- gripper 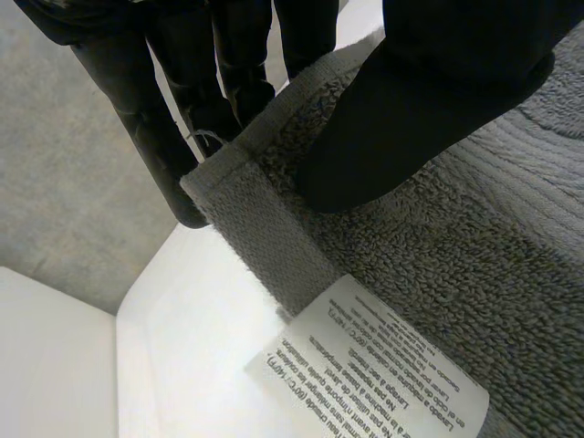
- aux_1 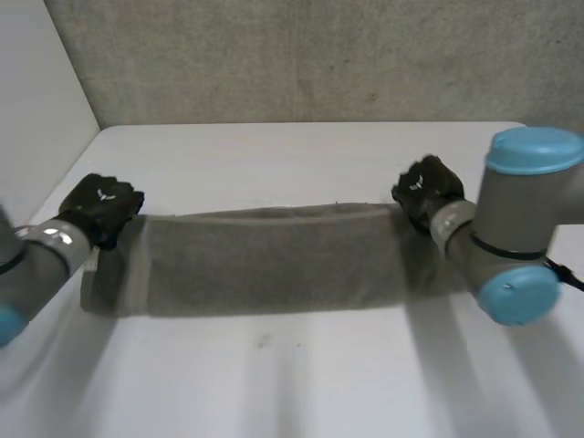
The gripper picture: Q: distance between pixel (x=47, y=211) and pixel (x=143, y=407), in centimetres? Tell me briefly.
Estimated: 35.9 centimetres.

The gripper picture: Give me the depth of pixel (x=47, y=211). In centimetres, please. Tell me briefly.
Somewhere near 54.4 centimetres.

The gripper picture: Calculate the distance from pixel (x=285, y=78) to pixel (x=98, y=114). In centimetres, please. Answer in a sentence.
The distance is about 31.9 centimetres.

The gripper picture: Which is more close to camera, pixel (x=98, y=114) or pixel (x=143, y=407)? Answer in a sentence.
Pixel (x=143, y=407) is in front.

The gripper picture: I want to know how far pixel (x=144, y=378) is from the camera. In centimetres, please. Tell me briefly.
Maybe 38.5 centimetres.

